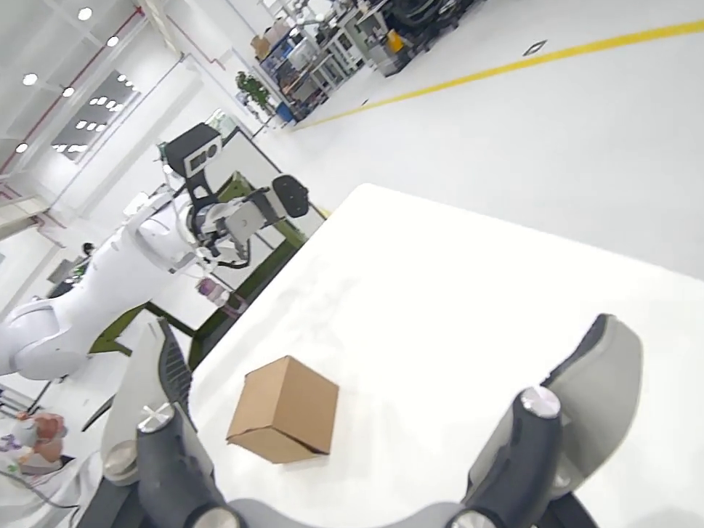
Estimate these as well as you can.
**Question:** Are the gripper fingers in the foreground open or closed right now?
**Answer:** The fingers are open, with a wide gap between them.

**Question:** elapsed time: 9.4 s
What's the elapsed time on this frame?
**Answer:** The elapsed time is 9.4 s.

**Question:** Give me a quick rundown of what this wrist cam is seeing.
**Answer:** The gripper's two fingers frame a white tabletop with a small brown box on it. Another white robot arm with a dark gripper reaches in from the left. Behind is a bright workshop with a pale floor, a yellow floor line and cluttered benches at the back.

**Question:** 20 cm: is the object at 283,419 wider than that? Return JSON.
**Answer:** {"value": false}

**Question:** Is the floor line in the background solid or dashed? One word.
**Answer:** Solid

